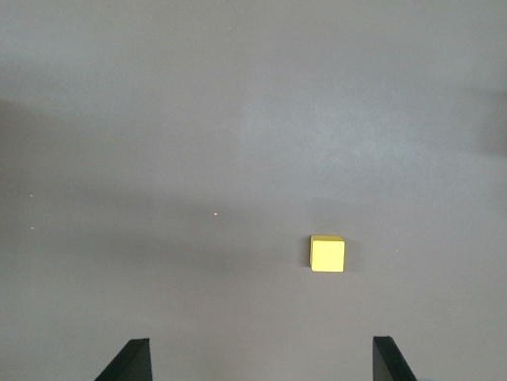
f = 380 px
I'd like the distance from the camera to the yellow block. [millimetres]
=> 596 millimeters
Tell me the sideways distance I'd have to cover to line up with the yellow block. [millimetres]
=> 78 millimeters right
